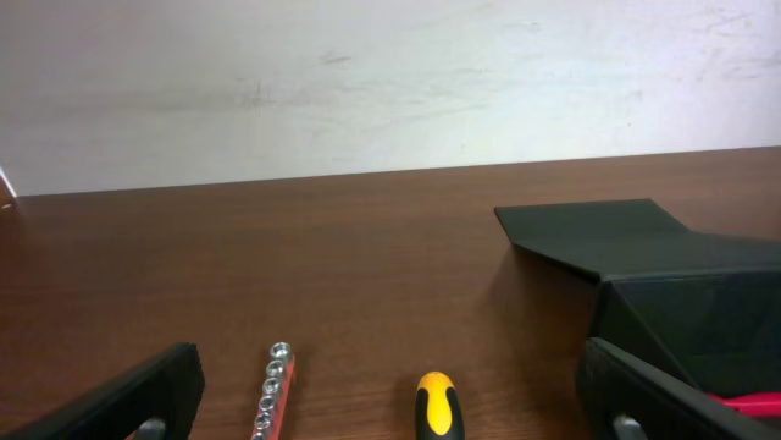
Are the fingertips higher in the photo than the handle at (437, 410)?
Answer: Yes.
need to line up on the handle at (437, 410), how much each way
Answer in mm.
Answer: 28 mm right, 131 mm down.
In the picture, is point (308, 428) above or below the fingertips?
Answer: Below.
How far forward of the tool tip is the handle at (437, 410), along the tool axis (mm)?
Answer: 90 mm.
